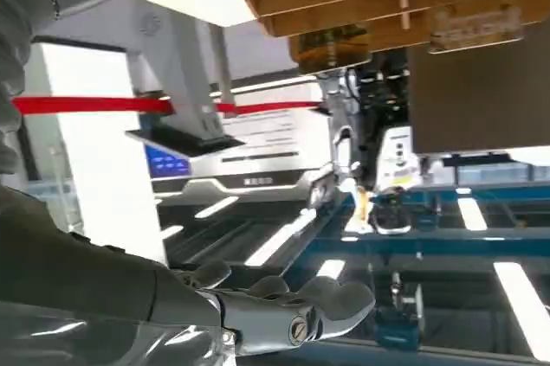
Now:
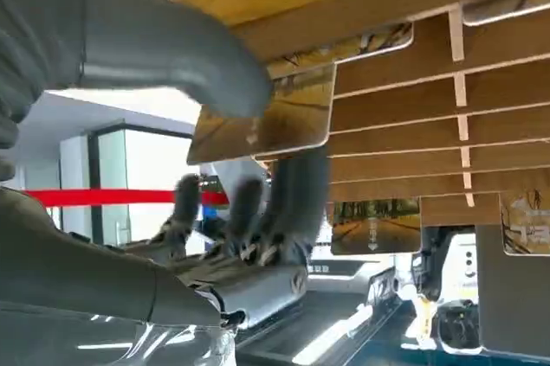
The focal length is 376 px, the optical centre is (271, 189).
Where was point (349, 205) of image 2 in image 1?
[310, 35]
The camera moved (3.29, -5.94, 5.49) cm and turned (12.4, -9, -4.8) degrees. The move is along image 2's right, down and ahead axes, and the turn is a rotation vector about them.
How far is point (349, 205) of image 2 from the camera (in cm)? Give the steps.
Same point in image 1: (310, 35)
Lens distortion: small
With the camera's turn undone = (310, 35) rotated by (-12.4, 9, 4.8) degrees = (376, 126)
Disparity in y = 126 - 205 = -79 px
Pixels from centre = 126 - 189 = -63 px
Depth = (focal length · move down - pixels from centre · move ahead) / disparity = (376 · (-5.94) - (-63) · 5.49) / (-79) = (-2233.44 - (-345.87)) / (-79) = -1887.57 / (-79) = 23.9 cm
